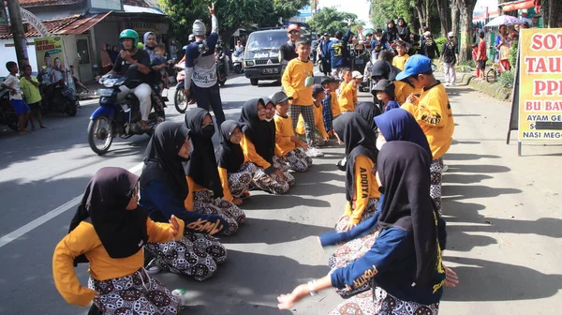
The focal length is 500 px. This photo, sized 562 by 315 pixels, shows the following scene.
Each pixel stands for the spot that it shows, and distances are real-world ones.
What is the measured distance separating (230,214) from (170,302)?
1.69 m

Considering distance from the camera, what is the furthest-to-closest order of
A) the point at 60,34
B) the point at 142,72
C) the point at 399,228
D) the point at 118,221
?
the point at 60,34 > the point at 142,72 > the point at 118,221 > the point at 399,228

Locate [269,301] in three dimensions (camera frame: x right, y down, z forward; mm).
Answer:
(-83, 1023, 3527)

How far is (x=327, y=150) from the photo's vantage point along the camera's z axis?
314 inches

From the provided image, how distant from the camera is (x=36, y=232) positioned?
493cm

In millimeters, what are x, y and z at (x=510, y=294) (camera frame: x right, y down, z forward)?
(1618, 970, 3502)

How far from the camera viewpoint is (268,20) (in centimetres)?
4216

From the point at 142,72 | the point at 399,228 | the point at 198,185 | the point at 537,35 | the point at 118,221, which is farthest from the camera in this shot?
the point at 142,72

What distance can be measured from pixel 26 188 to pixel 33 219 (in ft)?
4.41

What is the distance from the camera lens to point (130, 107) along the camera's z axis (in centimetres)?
827

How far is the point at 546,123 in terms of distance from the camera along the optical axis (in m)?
6.84

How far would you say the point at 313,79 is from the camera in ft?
24.5

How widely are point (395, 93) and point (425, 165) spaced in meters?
4.31

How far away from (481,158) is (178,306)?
538cm

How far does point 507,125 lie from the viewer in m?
9.35

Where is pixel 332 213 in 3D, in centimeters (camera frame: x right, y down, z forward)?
(54, 59, 525)

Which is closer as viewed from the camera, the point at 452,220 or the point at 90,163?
the point at 452,220

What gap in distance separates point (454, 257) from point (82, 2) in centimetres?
2318

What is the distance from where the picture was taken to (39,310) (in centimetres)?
349

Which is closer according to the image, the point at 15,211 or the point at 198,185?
the point at 198,185

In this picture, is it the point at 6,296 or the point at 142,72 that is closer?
the point at 6,296

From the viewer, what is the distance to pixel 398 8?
39.8m

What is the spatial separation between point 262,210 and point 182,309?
2.09m
